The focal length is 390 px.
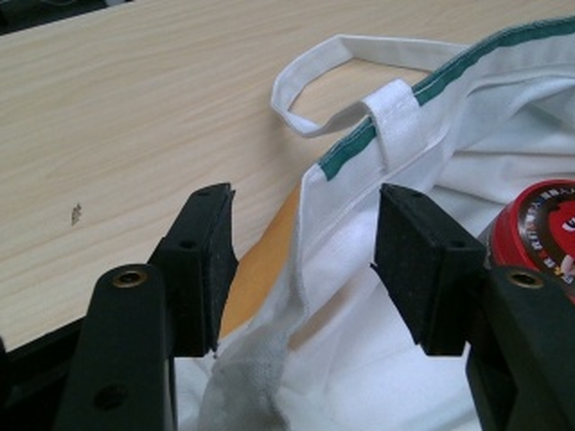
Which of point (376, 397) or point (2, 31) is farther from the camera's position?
point (2, 31)

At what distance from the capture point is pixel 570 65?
0.689 feet

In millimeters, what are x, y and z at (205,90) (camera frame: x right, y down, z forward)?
(-65, -99, 307)

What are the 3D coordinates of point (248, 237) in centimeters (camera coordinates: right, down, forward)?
(-2.4, 1.4, 24.0)

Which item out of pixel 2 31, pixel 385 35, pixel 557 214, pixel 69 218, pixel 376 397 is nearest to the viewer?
pixel 557 214

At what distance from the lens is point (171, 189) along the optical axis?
0.840ft

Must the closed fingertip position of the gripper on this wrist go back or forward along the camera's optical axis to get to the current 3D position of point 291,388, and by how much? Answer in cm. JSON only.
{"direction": "forward", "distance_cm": 4.7}

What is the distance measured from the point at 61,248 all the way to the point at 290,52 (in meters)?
0.237

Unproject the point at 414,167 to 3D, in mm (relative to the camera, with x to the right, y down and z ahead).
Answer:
(58, -22, 179)

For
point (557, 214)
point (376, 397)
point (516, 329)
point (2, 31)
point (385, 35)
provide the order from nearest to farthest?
point (516, 329) < point (557, 214) < point (376, 397) < point (385, 35) < point (2, 31)

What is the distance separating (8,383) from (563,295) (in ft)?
0.312

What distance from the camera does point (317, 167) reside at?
0.485ft

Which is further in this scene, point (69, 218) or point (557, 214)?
point (69, 218)

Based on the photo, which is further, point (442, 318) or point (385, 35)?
point (385, 35)

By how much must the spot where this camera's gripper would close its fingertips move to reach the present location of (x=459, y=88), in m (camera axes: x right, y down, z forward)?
(0.072, -0.061, 0.071)

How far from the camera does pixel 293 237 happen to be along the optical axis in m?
0.135

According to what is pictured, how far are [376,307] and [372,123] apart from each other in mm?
106

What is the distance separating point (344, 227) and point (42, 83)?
28.0cm

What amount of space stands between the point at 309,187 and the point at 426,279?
2.73 inches

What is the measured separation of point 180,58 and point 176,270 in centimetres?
29.4

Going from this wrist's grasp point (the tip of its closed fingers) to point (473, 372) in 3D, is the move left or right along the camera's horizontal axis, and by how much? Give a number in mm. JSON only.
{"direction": "right", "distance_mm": 29}

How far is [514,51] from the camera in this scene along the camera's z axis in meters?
0.198

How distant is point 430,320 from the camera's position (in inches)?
3.29

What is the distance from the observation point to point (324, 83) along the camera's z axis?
319 mm

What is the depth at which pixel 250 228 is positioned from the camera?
243 mm

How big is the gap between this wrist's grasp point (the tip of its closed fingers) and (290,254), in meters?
0.027

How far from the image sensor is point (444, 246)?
7.9 cm
